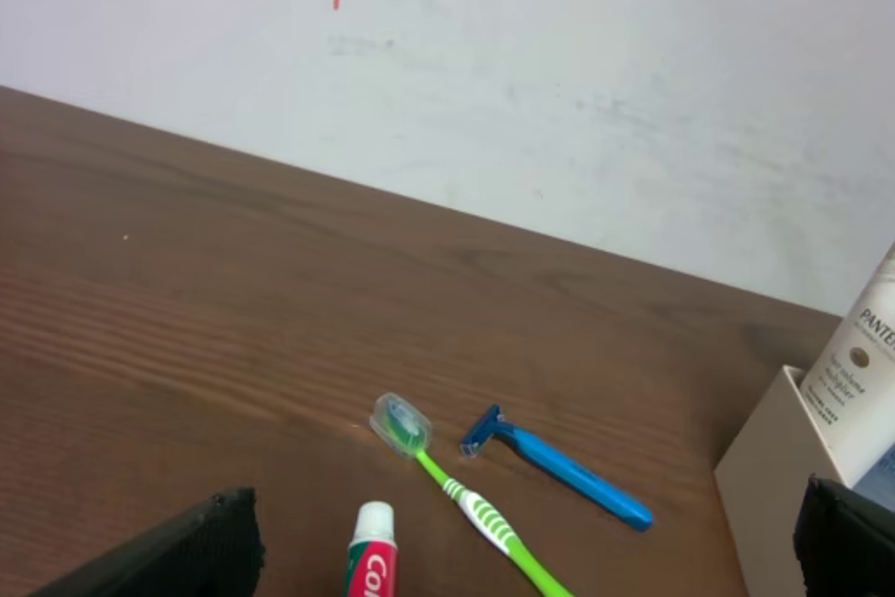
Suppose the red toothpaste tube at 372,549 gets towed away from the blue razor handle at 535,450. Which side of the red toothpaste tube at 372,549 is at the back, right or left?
Right
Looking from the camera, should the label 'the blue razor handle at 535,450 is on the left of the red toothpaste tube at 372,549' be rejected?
Yes
